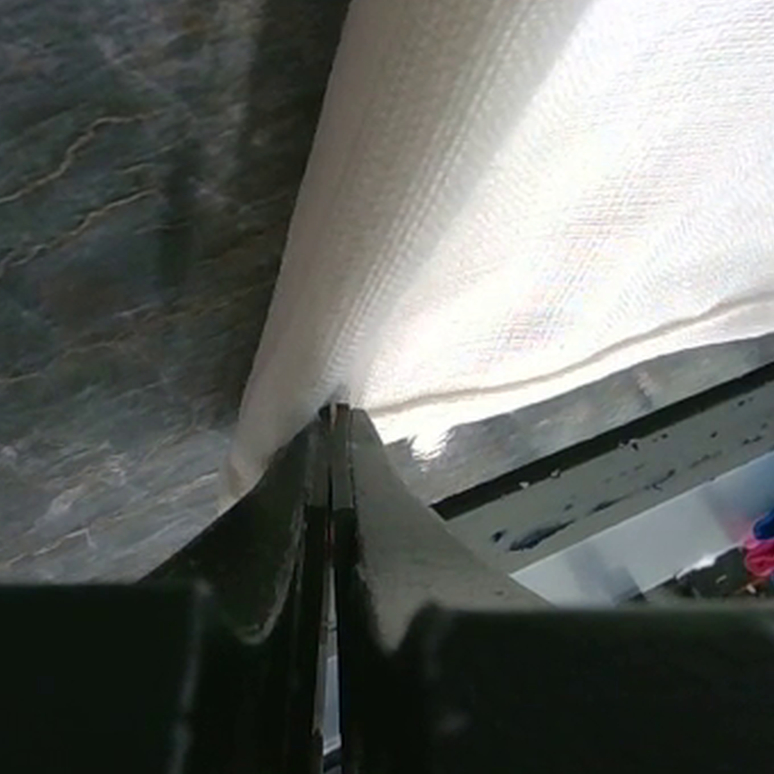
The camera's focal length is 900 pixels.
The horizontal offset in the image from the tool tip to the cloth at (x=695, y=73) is 4.9 centimeters right.
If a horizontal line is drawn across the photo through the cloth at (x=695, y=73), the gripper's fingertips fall below it.
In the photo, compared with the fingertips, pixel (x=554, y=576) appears lower.
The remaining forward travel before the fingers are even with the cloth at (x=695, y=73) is 2.0 centimeters.
